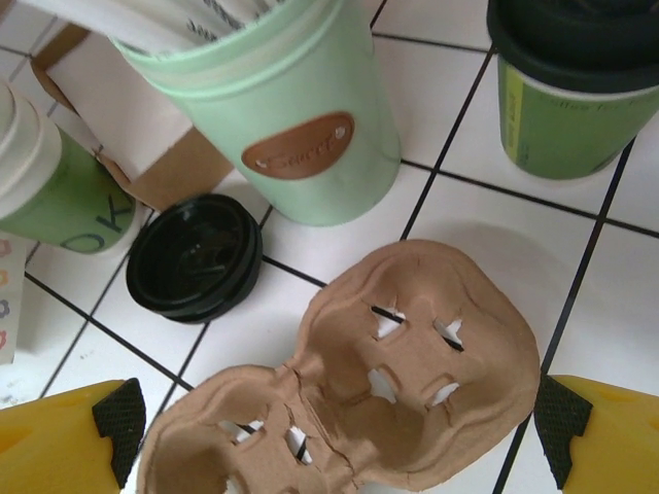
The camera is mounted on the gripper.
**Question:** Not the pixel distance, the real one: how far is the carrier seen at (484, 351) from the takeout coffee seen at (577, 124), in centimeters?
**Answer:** 11.5 centimeters.

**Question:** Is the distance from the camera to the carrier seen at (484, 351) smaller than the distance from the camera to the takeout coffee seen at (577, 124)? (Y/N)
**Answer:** N.

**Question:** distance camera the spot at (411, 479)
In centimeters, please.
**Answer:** 17.6 centimeters.

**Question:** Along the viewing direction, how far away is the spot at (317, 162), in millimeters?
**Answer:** 211 millimeters.

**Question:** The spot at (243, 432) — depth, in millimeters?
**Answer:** 249 millimeters.

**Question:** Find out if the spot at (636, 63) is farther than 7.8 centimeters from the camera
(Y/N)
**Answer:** Y.

